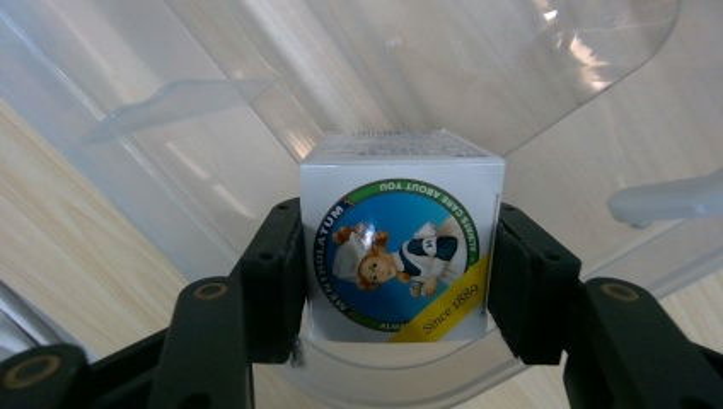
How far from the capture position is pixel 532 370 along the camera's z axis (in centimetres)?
21.7

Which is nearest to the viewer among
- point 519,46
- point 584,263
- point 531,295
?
point 531,295

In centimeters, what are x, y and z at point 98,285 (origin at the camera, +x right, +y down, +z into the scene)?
(-14.6, 4.5, 20.5)

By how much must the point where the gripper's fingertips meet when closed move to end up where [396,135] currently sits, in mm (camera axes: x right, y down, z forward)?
(6, -35, 43)

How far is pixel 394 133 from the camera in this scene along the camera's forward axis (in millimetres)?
165

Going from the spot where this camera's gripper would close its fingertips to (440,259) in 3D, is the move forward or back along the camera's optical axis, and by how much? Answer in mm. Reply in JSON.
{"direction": "back", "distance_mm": 26}

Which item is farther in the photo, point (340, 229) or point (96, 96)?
point (96, 96)

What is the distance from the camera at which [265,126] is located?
0.569ft

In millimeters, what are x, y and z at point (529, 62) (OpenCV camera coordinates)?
(74, -62, 162)

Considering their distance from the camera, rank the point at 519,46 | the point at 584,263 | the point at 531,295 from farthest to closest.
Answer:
1. the point at 584,263
2. the point at 519,46
3. the point at 531,295

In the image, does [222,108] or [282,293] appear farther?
[222,108]

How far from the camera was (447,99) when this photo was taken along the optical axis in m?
0.168

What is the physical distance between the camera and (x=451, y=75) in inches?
6.47

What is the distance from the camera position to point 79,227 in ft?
0.632

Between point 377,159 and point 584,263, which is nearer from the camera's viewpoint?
point 377,159

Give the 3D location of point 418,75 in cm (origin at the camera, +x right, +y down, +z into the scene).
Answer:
(2.6, -5.7, 16.4)

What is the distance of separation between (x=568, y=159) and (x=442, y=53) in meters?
0.079

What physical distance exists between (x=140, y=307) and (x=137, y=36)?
0.143 metres

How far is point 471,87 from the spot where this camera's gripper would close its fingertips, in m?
0.089

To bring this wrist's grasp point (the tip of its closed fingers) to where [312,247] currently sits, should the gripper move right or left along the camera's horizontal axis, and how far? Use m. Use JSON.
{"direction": "left", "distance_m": 0.020}

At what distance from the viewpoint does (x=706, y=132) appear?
17.0cm

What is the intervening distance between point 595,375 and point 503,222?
1.46 inches

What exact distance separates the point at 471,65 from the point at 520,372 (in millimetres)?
176

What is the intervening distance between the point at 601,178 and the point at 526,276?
0.136 metres

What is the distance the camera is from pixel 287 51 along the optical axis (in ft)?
0.532

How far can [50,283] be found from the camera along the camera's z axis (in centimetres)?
20.5
